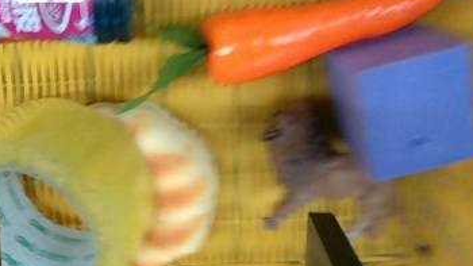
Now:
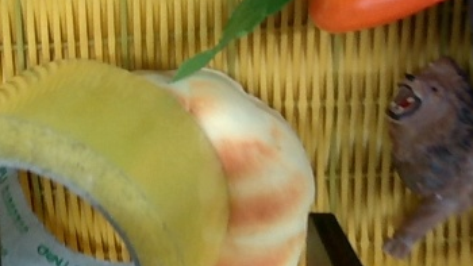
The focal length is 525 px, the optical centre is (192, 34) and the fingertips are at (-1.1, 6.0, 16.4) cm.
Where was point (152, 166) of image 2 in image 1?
[100, 173]
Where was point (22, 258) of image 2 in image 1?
[19, 227]
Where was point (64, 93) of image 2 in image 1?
[46, 126]
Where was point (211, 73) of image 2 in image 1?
[148, 106]
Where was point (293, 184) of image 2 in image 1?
[199, 181]
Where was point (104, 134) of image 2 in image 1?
[71, 153]
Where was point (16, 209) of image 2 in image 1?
[15, 195]
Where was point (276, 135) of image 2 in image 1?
[189, 149]
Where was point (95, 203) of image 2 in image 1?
[65, 195]
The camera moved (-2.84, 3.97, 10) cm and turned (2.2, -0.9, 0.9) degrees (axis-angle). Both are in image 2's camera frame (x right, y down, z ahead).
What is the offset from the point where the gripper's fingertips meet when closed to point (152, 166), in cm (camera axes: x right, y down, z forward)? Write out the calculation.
In image 1: (100, 173)
Lens distortion: small
With the camera's turn undone = (100, 173) rotated by (-2.2, 0.9, -0.9) degrees = (110, 196)
Disparity in x = 110 − 152 = -42 px
Pixels from centre = 110 − 192 = -82 px
Depth = (focal length × move right − pixels from centre × move ahead) ÷ disparity = (525 × (-2.84) − (-82) × 10) ÷ (-42) = (-1491 − (-820)) ÷ (-42) = -671 ÷ (-42) = 16.0 cm
Right of the camera = (x − centre x) × depth ÷ focal length = (152 − 192) × 16.0 ÷ 525 = -1.2 cm
Down from the camera = (y − centre y) × depth ÷ focal length = (166 − 34) × 16.0 ÷ 525 = 4.0 cm
Offset = (right, down, depth) − fingertips = (-1.2, 4.0, 16.0) − (-1.1, 6.0, 16.4) = (-0.1, -2.0, -0.4) cm
Between the fingers? no
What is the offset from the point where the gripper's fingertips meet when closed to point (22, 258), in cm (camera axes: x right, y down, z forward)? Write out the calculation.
In image 1: (19, 227)
Lens distortion: small
With the camera's turn undone = (19, 227) rotated by (-2.2, 0.9, -0.9) degrees = (29, 252)
Disparity in x = 29 − 22 = 7 px, too small to triangulate
Depth by eye ≈ 21.1 cm
Right of the camera = (x − centre x) × depth ÷ focal length = (22 − 192) × 21.1 ÷ 525 = -6.8 cm
Down from the camera = (y − centre y) × depth ÷ focal length = (258 − 34) × 21.1 ÷ 525 = 9.0 cm
Offset = (right, down, depth) − fingertips = (-6.8, 9.0, 21.1) − (-1.1, 6.0, 16.4) = (-5.7, 3.0, 4.7) cm
Between the fingers? no
